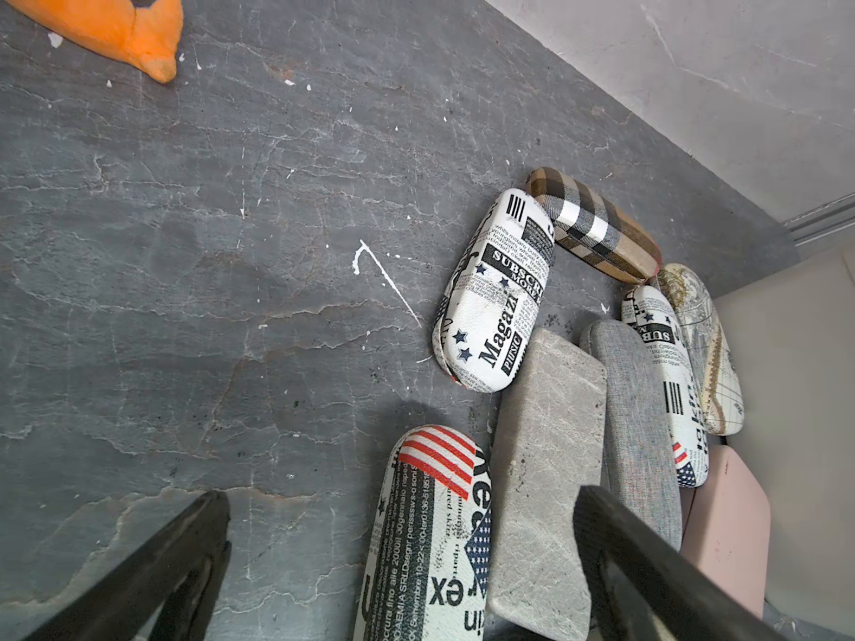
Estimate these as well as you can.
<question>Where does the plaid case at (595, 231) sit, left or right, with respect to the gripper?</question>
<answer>Right.</answer>
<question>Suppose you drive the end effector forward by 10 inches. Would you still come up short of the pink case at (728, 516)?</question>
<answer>Nope.</answer>
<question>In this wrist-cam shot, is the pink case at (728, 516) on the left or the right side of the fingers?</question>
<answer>Right.</answer>
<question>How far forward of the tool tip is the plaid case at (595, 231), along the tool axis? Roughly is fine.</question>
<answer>25 centimeters.</answer>
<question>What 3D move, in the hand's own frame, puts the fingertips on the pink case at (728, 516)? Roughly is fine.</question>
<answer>Right: 25 centimeters, down: 17 centimeters, forward: 12 centimeters.</answer>
